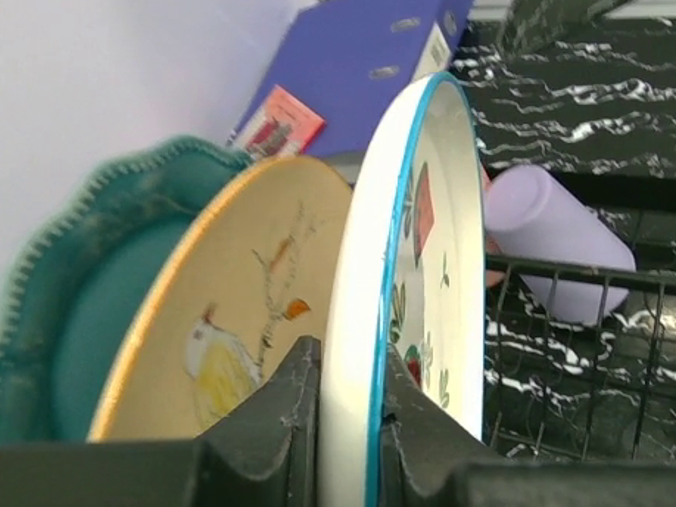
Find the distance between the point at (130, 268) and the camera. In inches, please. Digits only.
9.6
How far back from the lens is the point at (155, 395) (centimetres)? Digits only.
18.1
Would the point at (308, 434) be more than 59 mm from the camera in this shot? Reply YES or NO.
YES.
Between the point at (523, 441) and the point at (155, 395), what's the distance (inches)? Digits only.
15.0
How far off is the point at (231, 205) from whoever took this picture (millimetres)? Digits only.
199
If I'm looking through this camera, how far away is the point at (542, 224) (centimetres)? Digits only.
41.0
